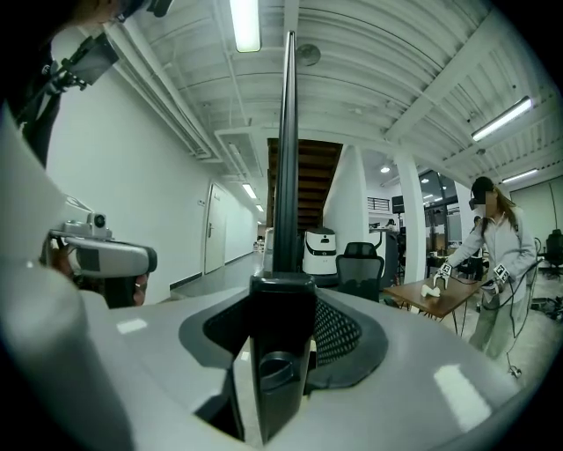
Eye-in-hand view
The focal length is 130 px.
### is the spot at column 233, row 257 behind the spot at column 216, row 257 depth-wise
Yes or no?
yes

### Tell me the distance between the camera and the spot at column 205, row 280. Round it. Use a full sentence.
The camera sees the spot at column 205, row 280 at a depth of 230 cm.

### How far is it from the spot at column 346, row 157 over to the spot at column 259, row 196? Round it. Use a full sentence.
The distance separating the spot at column 346, row 157 and the spot at column 259, row 196 is roughly 281 cm.

